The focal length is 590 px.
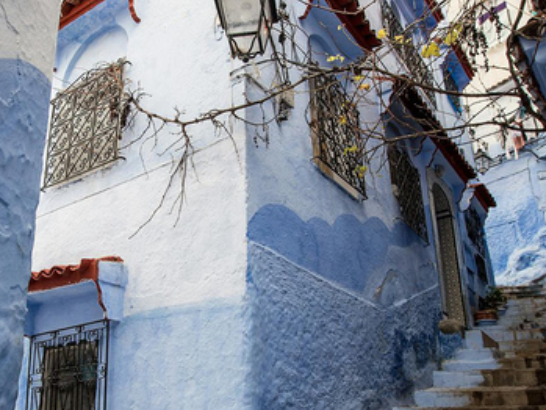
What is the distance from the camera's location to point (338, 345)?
571 centimetres

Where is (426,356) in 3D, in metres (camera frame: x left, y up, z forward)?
(-1.93, -1.96, 7.92)

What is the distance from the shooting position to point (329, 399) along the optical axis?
17.5 feet

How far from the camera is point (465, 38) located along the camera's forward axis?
506 centimetres

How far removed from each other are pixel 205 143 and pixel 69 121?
2.23 meters

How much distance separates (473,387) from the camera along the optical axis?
649cm

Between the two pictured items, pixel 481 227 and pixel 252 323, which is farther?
pixel 481 227

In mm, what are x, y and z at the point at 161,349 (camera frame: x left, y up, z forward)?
(922, -1194, 4750)

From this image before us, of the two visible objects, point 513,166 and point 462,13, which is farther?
point 513,166

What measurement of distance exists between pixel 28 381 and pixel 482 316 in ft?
24.5

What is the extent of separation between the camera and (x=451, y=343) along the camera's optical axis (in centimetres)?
877

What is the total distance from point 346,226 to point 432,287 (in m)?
2.99

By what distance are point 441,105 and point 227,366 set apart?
1000 cm

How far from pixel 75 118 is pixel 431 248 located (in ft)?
18.3

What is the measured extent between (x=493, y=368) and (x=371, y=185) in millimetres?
2493

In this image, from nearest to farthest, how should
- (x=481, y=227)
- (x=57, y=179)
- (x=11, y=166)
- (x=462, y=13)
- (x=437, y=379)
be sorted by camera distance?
(x=11, y=166)
(x=462, y=13)
(x=57, y=179)
(x=437, y=379)
(x=481, y=227)

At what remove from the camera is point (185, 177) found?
514cm

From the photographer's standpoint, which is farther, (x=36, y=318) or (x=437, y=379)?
(x=437, y=379)

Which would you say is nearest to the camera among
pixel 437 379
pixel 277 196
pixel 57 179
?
pixel 277 196

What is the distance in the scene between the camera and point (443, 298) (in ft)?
30.7

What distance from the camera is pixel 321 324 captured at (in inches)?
215

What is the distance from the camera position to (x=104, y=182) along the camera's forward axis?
5.79m

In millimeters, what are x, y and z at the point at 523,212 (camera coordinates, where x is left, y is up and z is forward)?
(-6672, -232, 17207)
